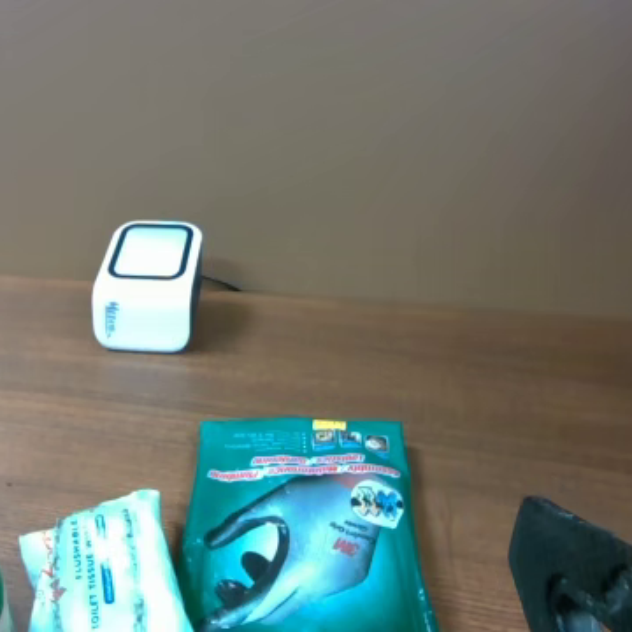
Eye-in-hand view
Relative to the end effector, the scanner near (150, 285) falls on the left.
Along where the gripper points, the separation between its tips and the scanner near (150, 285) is 40 cm.
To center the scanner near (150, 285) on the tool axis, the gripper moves 8 cm left and 12 cm down.
